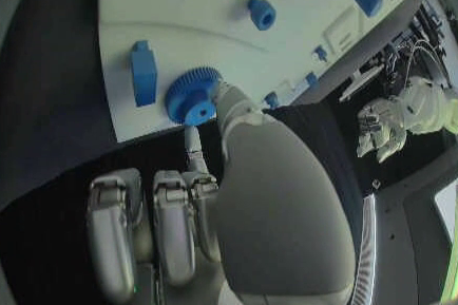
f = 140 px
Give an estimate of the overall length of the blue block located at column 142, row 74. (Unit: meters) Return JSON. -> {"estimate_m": 0.032}
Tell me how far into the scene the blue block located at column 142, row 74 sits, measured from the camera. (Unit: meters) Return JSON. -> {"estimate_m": 0.060}
